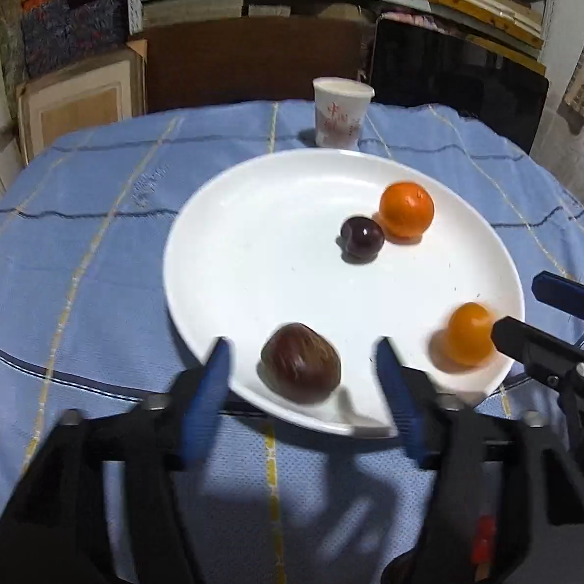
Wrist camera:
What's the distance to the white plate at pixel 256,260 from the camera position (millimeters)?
The white plate at pixel 256,260 sits about 217 millimeters away.
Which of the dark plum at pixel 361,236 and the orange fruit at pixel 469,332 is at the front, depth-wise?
It's the orange fruit.
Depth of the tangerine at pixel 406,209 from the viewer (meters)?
Its depth is about 0.221 meters.
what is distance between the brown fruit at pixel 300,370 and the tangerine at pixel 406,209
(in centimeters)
Just about 15.1 centimeters.
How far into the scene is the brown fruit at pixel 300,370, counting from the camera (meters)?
Looks like 0.132 meters.
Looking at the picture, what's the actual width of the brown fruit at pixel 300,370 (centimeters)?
Close to 4.0 centimeters.
